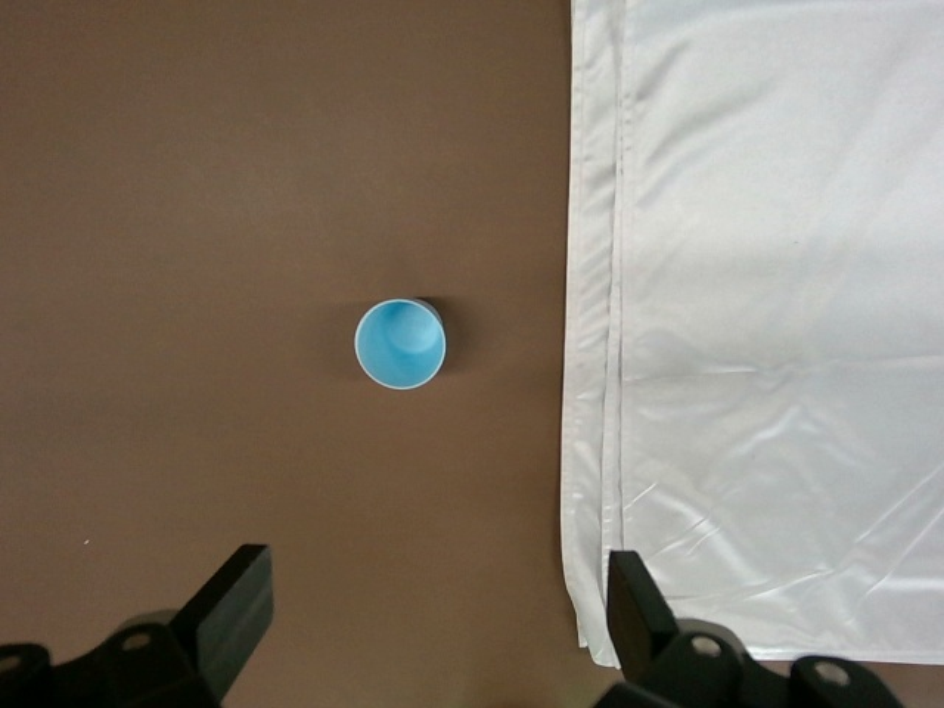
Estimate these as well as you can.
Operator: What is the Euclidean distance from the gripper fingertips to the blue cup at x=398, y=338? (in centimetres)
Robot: 40.0 cm
